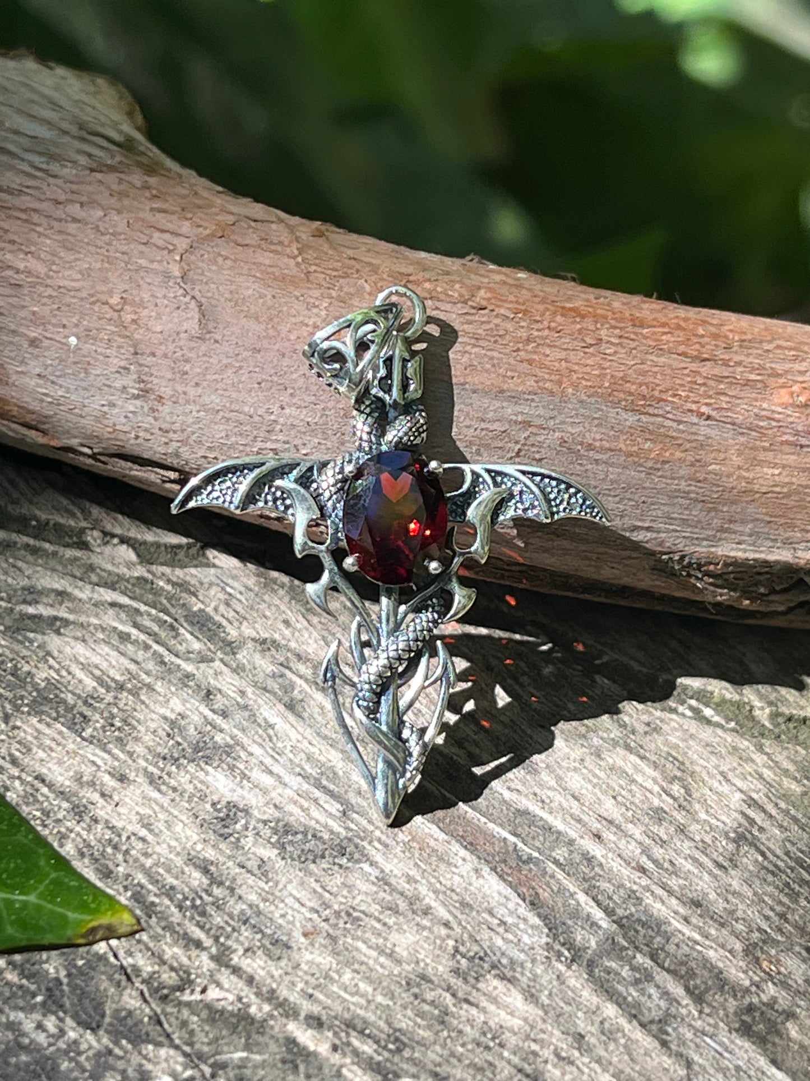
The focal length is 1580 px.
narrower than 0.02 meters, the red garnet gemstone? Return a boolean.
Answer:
true
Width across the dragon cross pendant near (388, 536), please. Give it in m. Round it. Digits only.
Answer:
0.04
